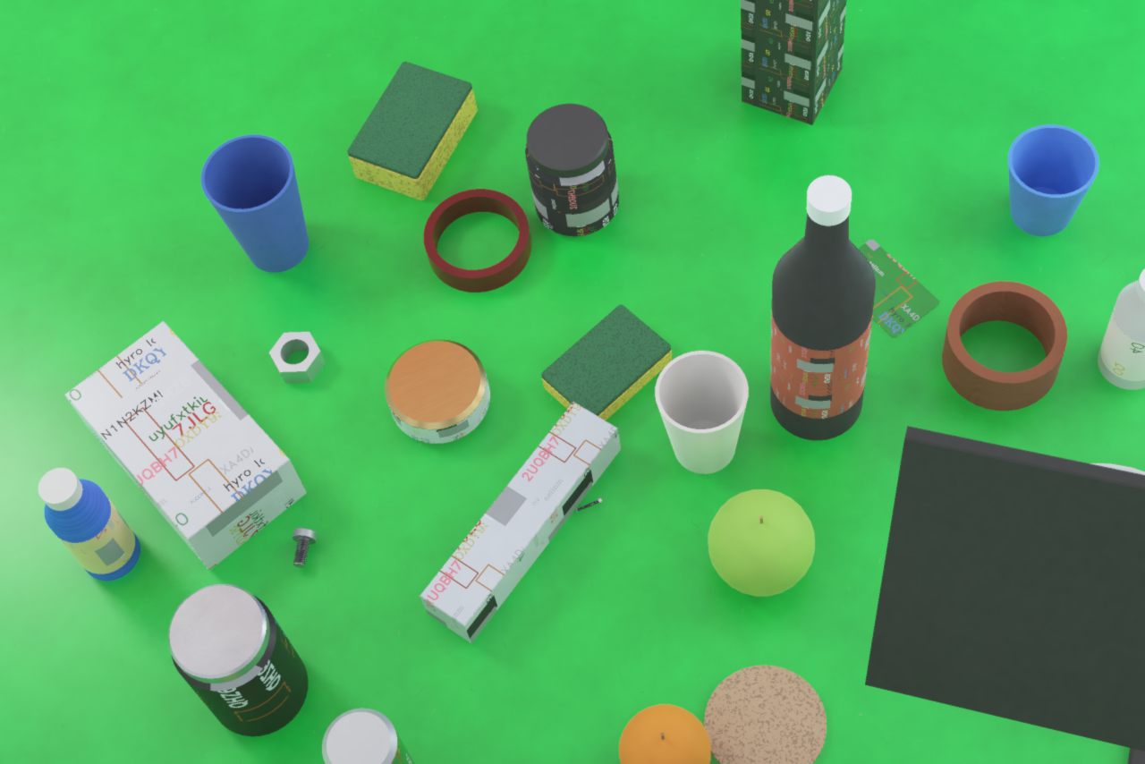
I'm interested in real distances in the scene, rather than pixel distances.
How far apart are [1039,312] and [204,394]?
0.69m

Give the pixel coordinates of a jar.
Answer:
(237,659)

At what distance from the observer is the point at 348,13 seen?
5.708ft

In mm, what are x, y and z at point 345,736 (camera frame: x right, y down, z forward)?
(-157, 246, 1255)

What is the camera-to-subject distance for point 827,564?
1.43m

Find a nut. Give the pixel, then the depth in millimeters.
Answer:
(294,345), 1555 millimeters

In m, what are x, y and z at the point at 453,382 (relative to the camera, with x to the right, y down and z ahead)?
(-0.099, 0.000, 1.495)

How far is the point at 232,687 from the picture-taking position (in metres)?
1.30

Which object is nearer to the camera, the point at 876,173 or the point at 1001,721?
the point at 1001,721

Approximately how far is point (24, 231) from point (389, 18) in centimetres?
39.6

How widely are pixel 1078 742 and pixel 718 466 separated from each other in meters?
0.35

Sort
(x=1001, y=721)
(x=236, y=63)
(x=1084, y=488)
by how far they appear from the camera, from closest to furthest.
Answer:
(x=1084, y=488), (x=1001, y=721), (x=236, y=63)

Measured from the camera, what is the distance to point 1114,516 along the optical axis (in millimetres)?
921

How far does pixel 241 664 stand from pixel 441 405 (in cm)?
29.8

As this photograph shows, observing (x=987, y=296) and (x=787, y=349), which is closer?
(x=787, y=349)

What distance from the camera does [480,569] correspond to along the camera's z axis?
140.8 centimetres

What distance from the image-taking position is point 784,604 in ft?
4.64

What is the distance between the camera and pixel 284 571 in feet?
4.81

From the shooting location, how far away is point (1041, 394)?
1472mm
